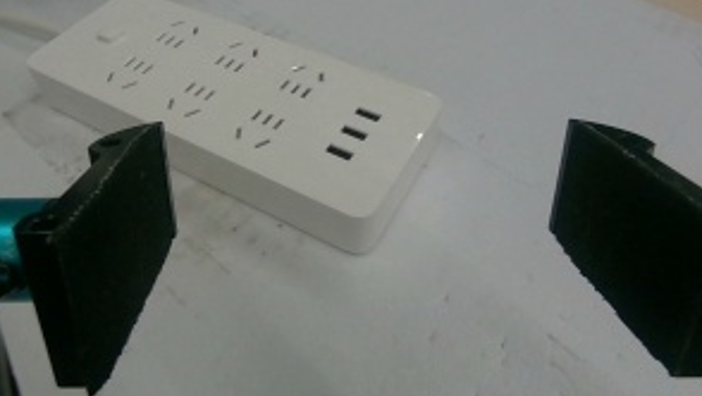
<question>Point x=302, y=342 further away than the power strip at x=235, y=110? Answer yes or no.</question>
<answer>no</answer>
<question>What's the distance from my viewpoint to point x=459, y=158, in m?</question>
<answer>0.275 meters</answer>
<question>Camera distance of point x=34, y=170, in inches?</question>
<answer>10.3 inches</answer>
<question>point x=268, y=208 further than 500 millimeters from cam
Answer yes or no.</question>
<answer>no</answer>
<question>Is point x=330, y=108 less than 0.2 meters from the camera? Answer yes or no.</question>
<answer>no</answer>
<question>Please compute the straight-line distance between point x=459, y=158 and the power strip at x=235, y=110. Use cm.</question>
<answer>11.8 centimeters</answer>
